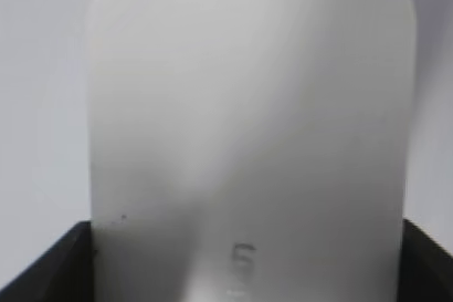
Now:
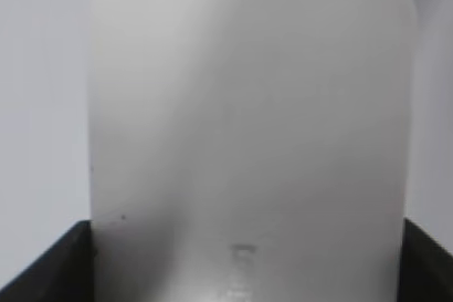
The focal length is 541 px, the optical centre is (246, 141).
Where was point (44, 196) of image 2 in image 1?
out of view
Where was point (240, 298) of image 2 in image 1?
moved
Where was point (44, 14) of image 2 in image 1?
out of view
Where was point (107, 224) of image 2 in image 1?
moved
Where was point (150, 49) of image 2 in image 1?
out of view
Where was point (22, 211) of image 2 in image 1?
out of view
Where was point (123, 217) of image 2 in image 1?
moved
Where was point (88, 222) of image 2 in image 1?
on the gripper
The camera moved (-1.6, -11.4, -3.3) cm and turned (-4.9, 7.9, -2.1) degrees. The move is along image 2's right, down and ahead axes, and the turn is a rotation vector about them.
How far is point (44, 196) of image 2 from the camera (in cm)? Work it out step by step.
In image 1: out of view, so can't triangulate
Depth ~ 23.7 cm
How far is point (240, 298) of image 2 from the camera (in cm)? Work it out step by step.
In image 1: it moved, so can't triangulate
Depth ~ 10.9 cm
